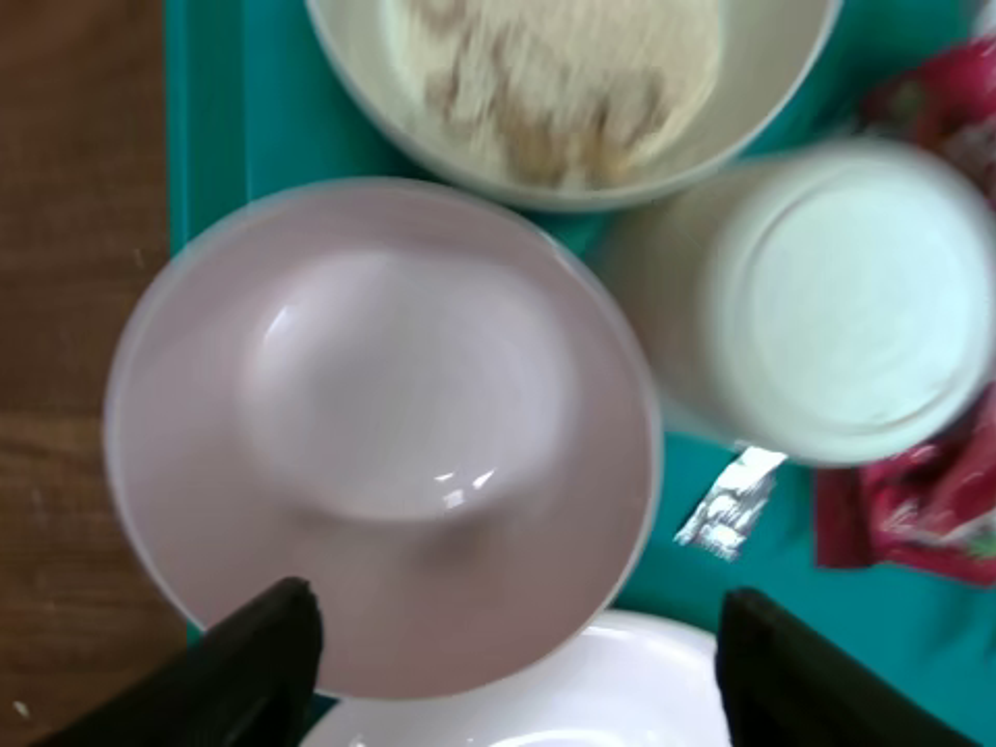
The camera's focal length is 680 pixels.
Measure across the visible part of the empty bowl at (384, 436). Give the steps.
Real size ≈ 12.2 cm
Edge pixels: (137, 305), (631, 564)
Size in the image = √((631 − 137)² + (564 − 305)²) = 558 px
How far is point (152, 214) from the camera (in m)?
0.190
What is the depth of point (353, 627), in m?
0.172
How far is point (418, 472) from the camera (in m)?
0.194
